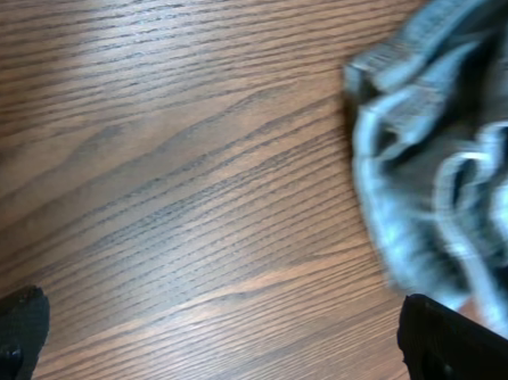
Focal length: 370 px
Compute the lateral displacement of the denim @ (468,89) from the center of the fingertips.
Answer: About 162 mm right.
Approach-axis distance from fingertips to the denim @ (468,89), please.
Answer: That'd be 174 mm.
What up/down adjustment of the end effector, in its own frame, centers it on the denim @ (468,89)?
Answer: Moving 17 mm up aligns it.
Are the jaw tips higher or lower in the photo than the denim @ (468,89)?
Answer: The jaw tips are lower in the photo.
